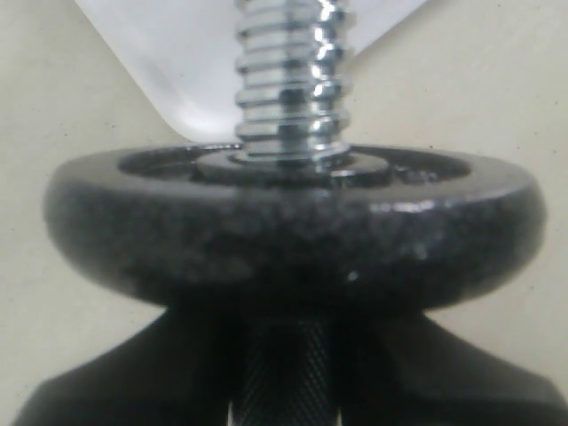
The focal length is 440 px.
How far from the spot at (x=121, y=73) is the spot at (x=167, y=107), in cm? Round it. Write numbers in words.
four centimetres

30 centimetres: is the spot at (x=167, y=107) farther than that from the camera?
nope

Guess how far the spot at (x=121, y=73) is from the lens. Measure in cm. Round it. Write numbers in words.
twenty-four centimetres

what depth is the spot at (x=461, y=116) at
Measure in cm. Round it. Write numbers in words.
twenty-one centimetres

